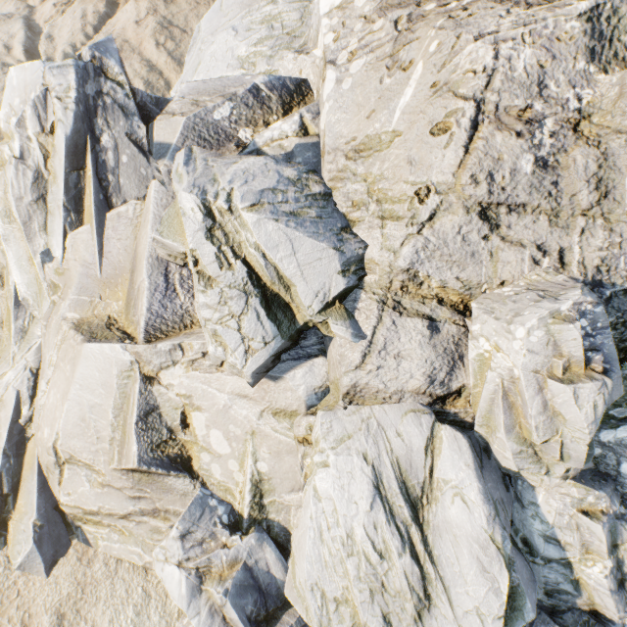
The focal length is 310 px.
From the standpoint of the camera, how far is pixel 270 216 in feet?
24.9

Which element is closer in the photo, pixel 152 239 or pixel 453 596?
pixel 453 596

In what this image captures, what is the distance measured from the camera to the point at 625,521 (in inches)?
259

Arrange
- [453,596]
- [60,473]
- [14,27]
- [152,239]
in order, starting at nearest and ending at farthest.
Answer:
[453,596], [152,239], [60,473], [14,27]

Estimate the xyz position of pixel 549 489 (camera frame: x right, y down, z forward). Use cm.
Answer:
(526, 393, 700)

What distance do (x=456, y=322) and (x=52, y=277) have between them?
517 inches

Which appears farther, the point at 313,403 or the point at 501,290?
the point at 313,403

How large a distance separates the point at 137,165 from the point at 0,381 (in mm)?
9973

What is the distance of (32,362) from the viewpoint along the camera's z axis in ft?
38.8

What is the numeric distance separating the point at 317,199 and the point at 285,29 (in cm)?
943

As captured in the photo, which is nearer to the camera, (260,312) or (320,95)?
(260,312)

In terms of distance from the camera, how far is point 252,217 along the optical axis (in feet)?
24.8

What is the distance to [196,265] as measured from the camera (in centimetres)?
822

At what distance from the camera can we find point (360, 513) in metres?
7.27

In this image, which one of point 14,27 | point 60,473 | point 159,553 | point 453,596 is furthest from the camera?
point 14,27

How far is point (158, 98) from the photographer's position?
32.5 ft

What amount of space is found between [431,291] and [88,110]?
38.2 feet

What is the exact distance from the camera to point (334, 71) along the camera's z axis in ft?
28.0

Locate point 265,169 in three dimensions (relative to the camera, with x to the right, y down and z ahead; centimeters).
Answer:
(-131, -387, 846)

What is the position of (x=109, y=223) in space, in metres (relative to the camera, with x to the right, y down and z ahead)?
(-6.64, -2.92, 10.20)

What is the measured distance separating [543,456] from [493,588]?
285cm

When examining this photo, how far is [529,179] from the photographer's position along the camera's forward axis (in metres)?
6.86

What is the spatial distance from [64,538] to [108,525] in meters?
1.78
